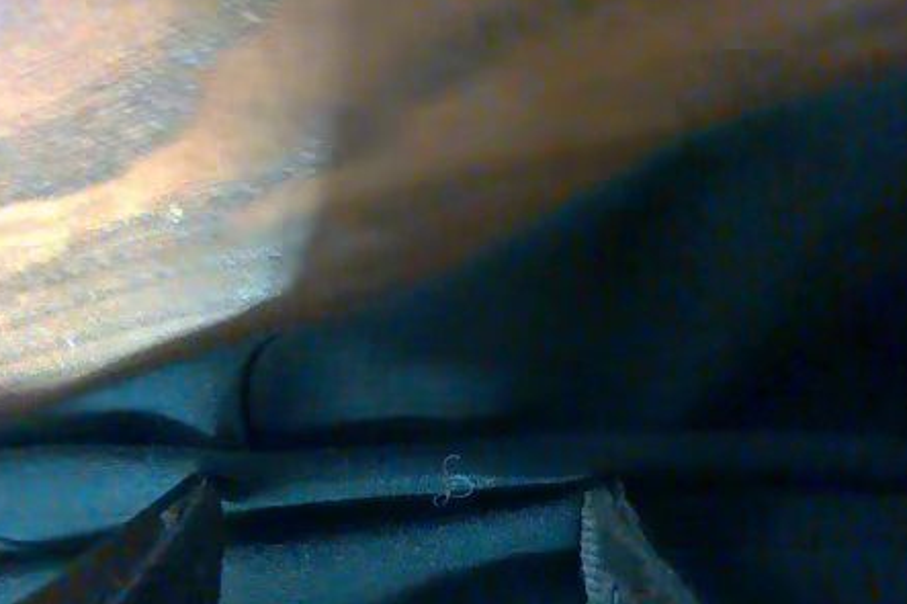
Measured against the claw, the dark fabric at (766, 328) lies right.
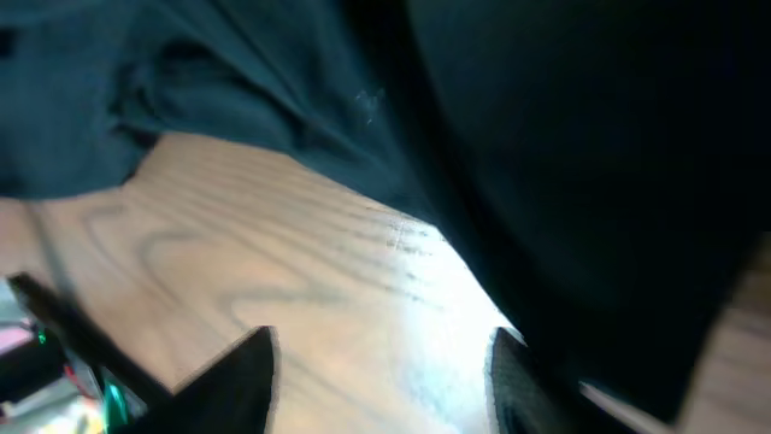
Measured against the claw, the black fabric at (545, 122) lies right.
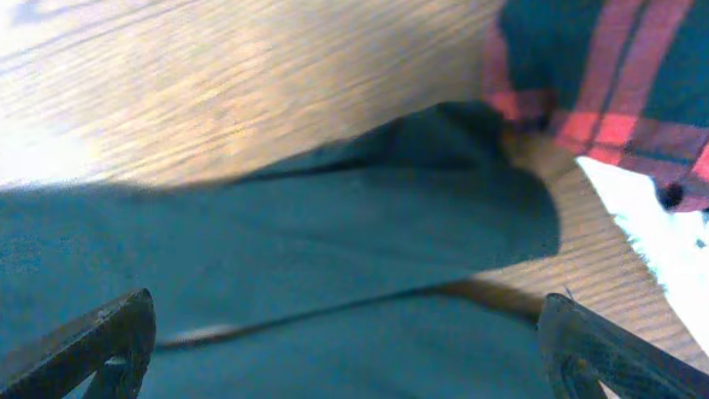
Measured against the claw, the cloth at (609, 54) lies right.
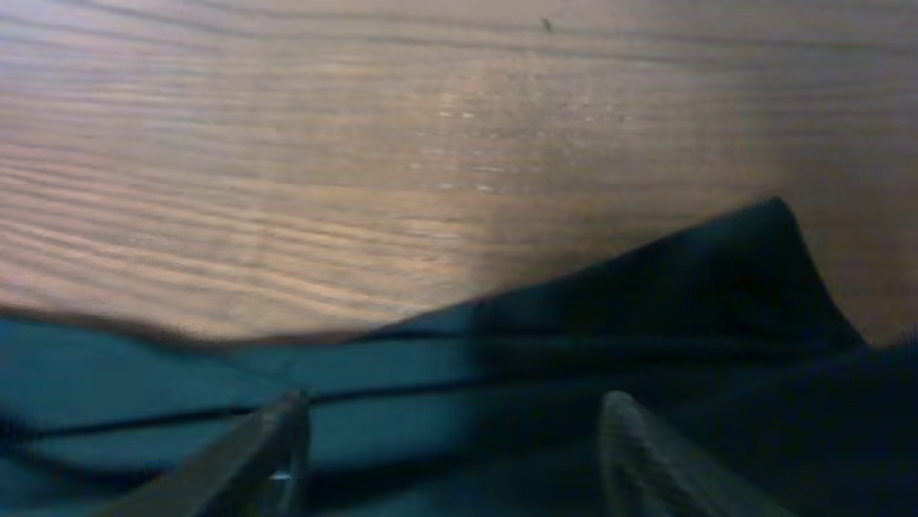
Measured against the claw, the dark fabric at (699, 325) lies right.
